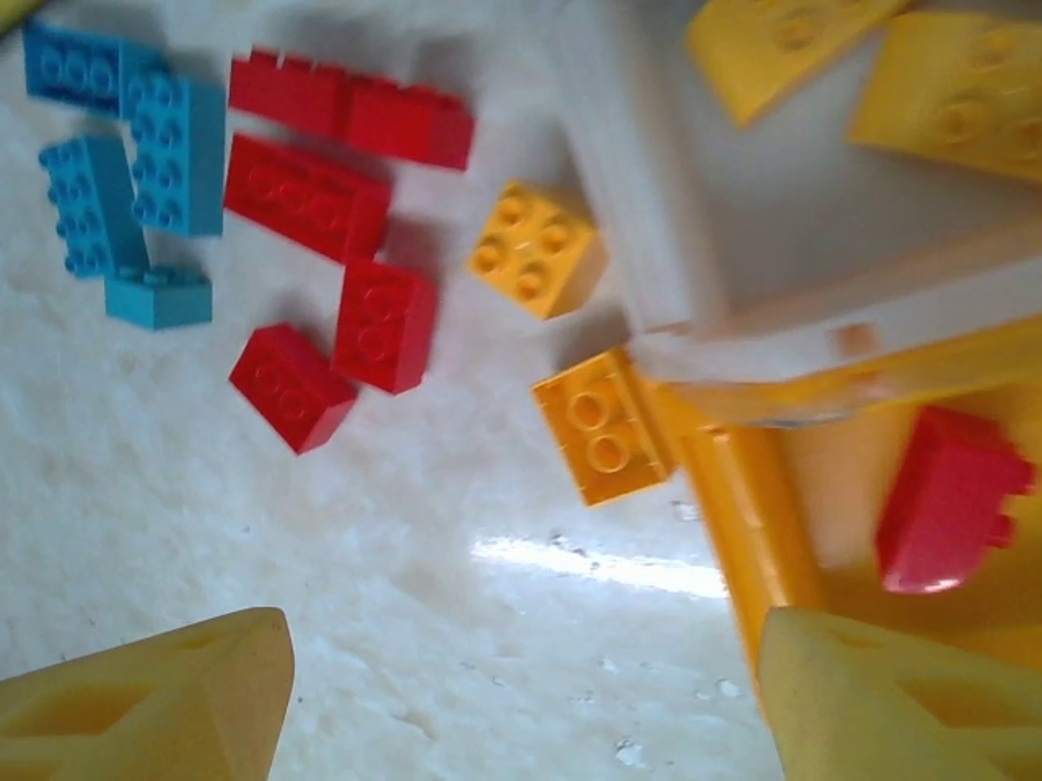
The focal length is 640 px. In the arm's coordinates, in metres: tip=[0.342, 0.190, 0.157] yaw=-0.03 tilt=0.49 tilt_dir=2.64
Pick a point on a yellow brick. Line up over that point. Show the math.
Yellow brick: at (538, 253)
Where the gripper would land: (682, 438)
Offset right in the picture: about -0.045 m
Offset up in the picture: about 0.054 m
Picture right, in the arm's axes = (cos(yaw), sin(yaw)) = (cos(-0.03), sin(-0.03)) = (1.000, -0.030)
Picture up, in the arm's axes = (-sin(yaw), cos(yaw)) = (0.030, 1.000)
Move = offset right * picture right + offset up * picture up = -0.045 * (1.000, -0.030) + 0.054 * (0.030, 1.000) = (-0.043, 0.055) m
Target = tip + move = (0.342, 0.190) + (-0.043, 0.055) = (0.299, 0.245) m
Length of the move = sqrt((-0.043)^2 + 0.055^2) = 0.070 m
Lined up before the move (within 0.02 m)? 0.070 >= 0.02, so no
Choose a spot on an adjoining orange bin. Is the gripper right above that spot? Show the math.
Adjoining orange bin: at (790, 497)
Where the gripper would land: (682, 438)
Offset right in the picture: about 0.031 m
Offset up in the picture: about -0.024 m
Picture right, in the arm's axes = (cos(yaw), sin(yaw)) = (cos(-0.03), sin(-0.03)) = (1.000, -0.030)
Picture up, in the arm's axes = (-sin(yaw), cos(yaw)) = (0.030, 1.000)
Move = offset right * picture right + offset up * picture up = 0.031 * (1.000, -0.030) + (-0.024) * (0.030, 1.000) = (0.030, -0.025) m
Target = tip + move = (0.342, 0.190) + (0.030, -0.025) = (0.372, 0.165) m
Length of the move = sqrt(0.030^2 + (-0.025)^2) = 0.039 m
Lined up (within 0.02 m)? 0.039 >= 0.02, so no
